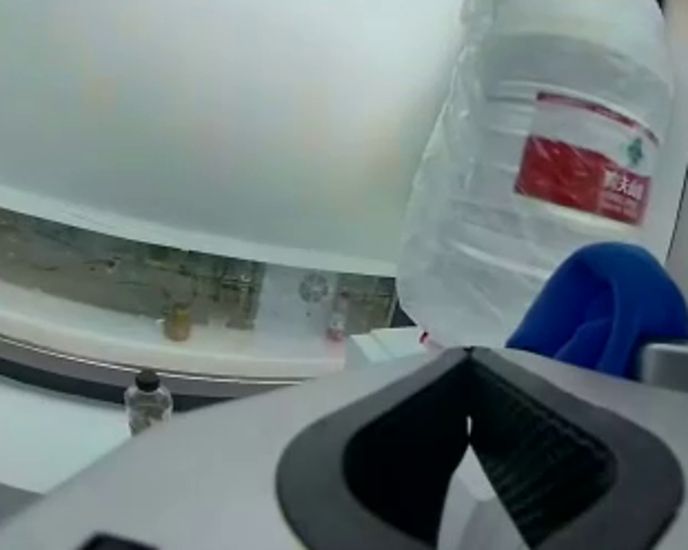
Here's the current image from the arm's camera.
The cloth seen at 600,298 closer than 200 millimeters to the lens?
Yep.
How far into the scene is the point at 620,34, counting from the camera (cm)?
Estimated at 17.2 centimeters.
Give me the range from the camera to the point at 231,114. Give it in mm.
Looks like 717 millimeters.
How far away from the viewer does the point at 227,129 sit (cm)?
Roughly 72.7 centimeters.
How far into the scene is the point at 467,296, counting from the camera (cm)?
About 29.0 centimeters.
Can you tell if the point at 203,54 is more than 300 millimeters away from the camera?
Yep.
